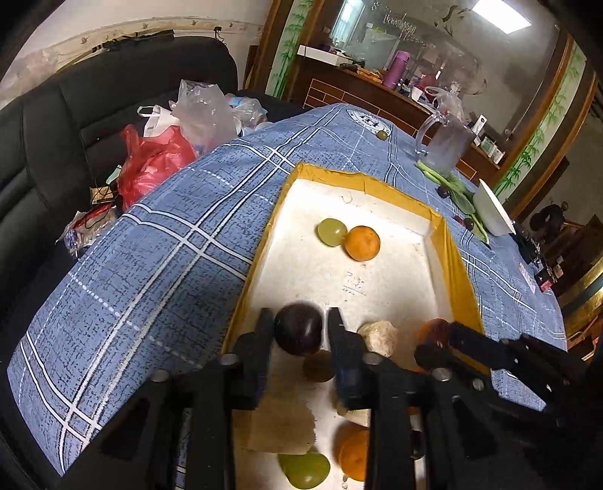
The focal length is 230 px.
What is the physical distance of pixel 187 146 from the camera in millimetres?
483

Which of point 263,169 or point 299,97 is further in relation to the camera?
point 299,97

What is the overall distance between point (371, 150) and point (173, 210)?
35.6cm

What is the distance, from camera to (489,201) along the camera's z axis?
0.346 metres

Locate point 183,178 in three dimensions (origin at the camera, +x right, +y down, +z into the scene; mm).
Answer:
(-114, -75, 198)

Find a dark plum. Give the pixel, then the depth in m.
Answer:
(298,333), 0.128 m

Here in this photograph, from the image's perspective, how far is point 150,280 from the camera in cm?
12.9

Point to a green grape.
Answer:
(331,233)

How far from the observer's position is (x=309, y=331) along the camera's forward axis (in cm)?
12.8

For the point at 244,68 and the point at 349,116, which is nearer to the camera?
the point at 349,116

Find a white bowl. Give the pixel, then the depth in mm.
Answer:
[493, 212], 345 mm

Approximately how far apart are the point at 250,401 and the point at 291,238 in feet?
0.494

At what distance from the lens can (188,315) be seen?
0.131 meters

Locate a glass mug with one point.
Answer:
(448, 147)

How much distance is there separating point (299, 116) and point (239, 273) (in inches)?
14.54

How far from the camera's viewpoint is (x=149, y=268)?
134 millimetres

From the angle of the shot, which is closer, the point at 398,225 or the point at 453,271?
the point at 453,271

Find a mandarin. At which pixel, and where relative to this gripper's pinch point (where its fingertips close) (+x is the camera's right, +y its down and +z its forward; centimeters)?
(362, 243), offset (5.3, -4.4, 6.2)

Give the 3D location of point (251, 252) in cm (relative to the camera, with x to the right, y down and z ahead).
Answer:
(-3.8, -0.1, 17.6)

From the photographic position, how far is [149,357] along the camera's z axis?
104 mm

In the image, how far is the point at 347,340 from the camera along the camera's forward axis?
0.301ft

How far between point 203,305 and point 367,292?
5.21 inches
